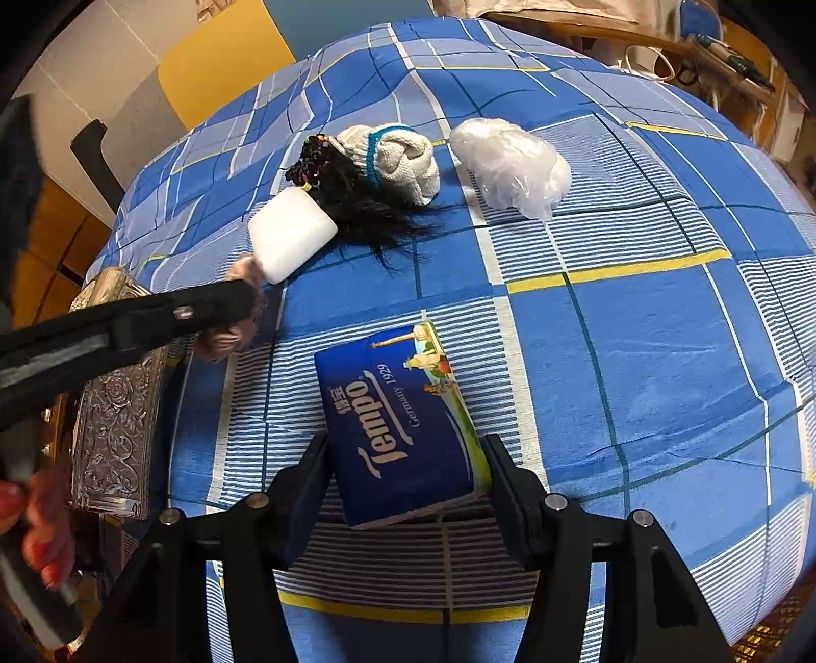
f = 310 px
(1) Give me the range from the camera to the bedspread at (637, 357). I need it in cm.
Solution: Its depth is about 11.9 centimeters.
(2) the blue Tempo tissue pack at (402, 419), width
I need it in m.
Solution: Something like 0.050 meters.
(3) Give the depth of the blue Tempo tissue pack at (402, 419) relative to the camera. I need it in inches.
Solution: 4.4 inches, roughly.
